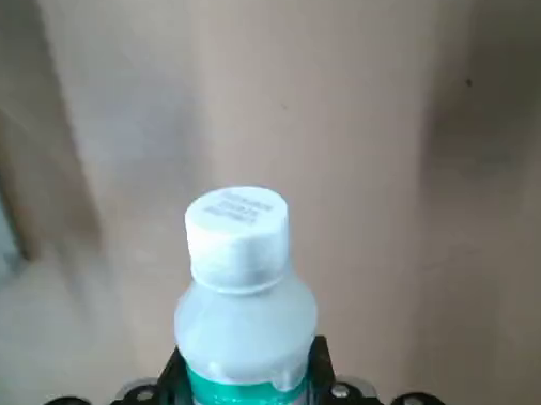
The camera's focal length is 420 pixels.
(1) Depth to the disinfectant at (243, 292), please.
Solution: Around 11 cm.
(2) What distance is there between the disinfectant at (243, 292) and the surface at (117, 119)?
Solution: Around 20 cm.
(3) So which is further, the surface at (386, 26) or the surface at (277, 392)?
Solution: The surface at (386, 26).
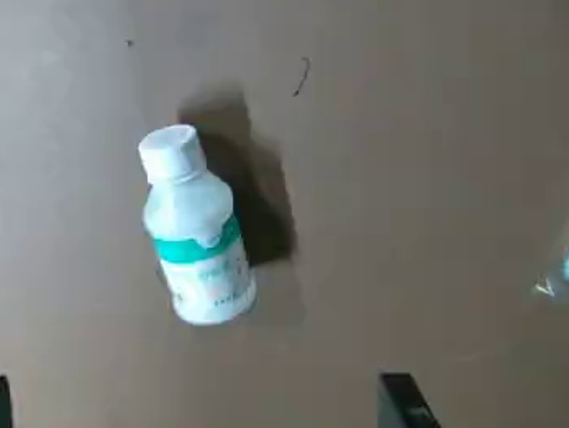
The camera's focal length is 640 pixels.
(4) Depth to the disinfectant at (195, 228), please.
Solution: Around 30 cm.
(5) What distance is there between the disinfectant at (195, 228) and the surface at (227, 7)?
Solution: Around 11 cm.
(6) So which is further, the surface at (150, 392) or the surface at (363, 164)?
Solution: The surface at (150, 392).
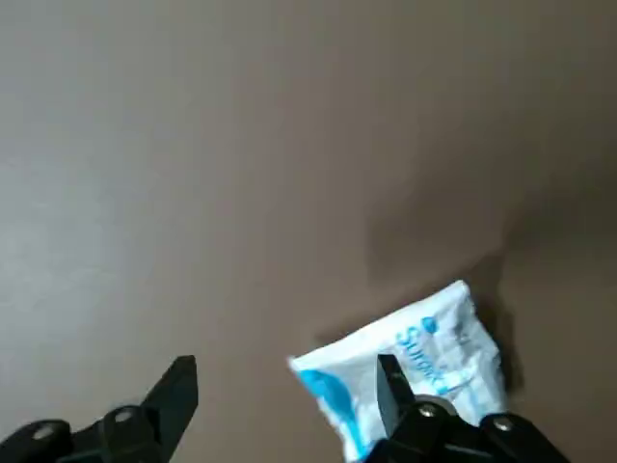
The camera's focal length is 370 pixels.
(7) Depth to the small packet at (410, 363), please.
Solution: Around 21 cm.
(8) What distance is there between the small packet at (410, 363) and the surface at (531, 307)?
Solution: Around 8 cm.
(9) So which is further, the surface at (298, 420) or the surface at (422, 365)?
Solution: The surface at (298, 420).
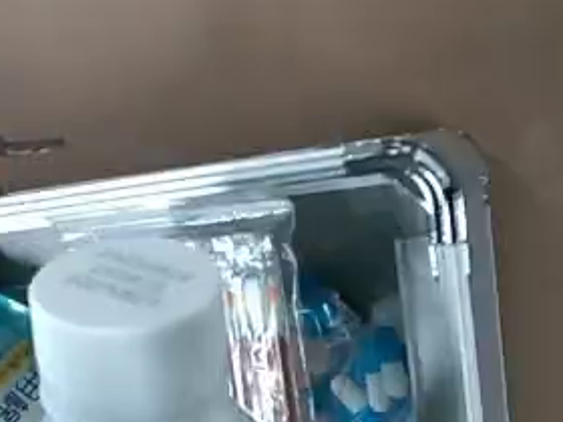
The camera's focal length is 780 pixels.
(10) Depth to the surface at (445, 294), please.
Solution: Around 14 cm.
(11) What distance is there between the surface at (165, 115) and the surface at (385, 49)?
Solution: Around 8 cm.
(12) So which is further, the surface at (163, 406) or the surface at (385, 49)?
Solution: The surface at (385, 49).
